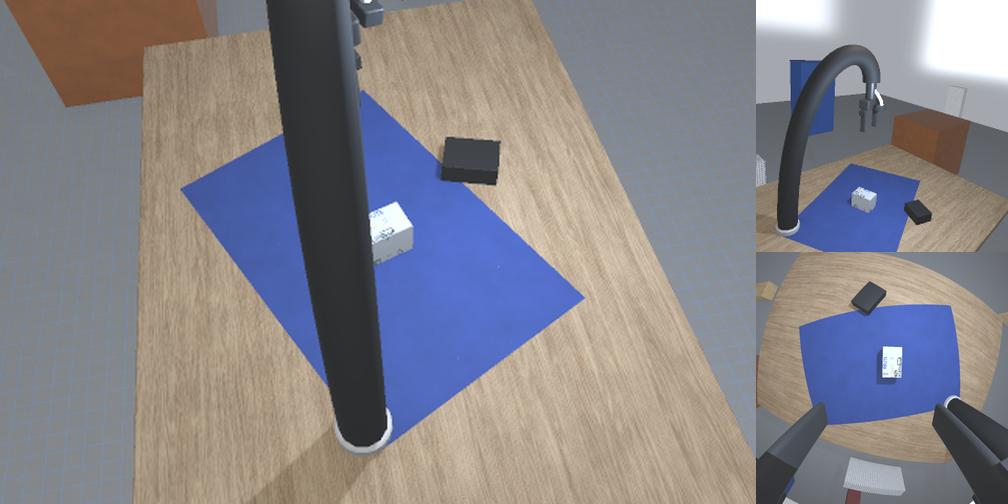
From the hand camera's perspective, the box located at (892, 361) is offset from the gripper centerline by 2.2 centimetres up.
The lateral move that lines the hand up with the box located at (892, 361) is 3.6 centimetres right.
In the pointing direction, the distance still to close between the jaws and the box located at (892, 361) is 30.1 centimetres.
